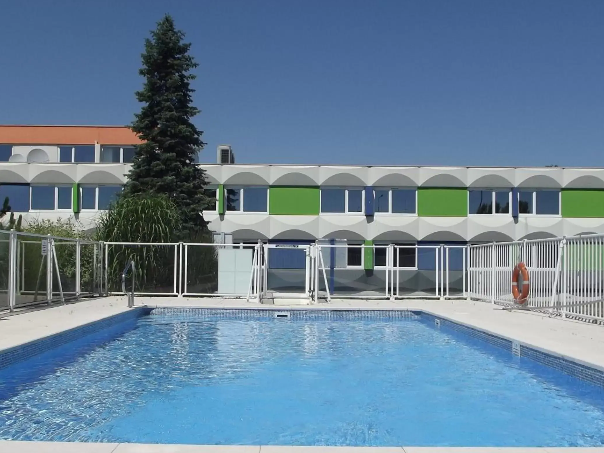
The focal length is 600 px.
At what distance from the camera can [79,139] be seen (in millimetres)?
31846

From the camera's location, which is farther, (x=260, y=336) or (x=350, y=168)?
(x=350, y=168)

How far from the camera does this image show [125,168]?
24010 mm

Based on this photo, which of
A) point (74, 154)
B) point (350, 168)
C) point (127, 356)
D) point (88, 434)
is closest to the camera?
point (88, 434)

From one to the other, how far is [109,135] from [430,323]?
78.2 ft

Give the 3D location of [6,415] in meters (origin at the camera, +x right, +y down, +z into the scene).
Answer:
(-2.54, 1.62, 5.02)

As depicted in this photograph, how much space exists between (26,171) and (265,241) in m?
10.1

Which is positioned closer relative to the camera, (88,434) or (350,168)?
(88,434)

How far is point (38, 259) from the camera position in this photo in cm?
1251

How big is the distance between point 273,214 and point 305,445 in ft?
66.6

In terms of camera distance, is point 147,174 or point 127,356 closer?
point 127,356

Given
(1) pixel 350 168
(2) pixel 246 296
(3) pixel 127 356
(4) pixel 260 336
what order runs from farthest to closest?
(1) pixel 350 168, (2) pixel 246 296, (4) pixel 260 336, (3) pixel 127 356

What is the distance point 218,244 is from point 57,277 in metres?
5.81

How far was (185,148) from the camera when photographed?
20.7 m

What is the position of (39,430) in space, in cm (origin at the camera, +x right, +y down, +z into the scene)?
(-208, 161, 464)

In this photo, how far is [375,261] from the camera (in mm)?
24720

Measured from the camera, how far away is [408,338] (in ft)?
35.0

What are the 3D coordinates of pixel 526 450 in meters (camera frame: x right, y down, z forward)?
(1.30, 1.30, 3.52)

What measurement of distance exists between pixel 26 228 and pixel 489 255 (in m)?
14.1

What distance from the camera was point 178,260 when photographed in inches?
645

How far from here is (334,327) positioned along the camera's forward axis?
12.1 m

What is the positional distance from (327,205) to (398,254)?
29.4 feet

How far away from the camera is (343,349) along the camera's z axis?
9301mm
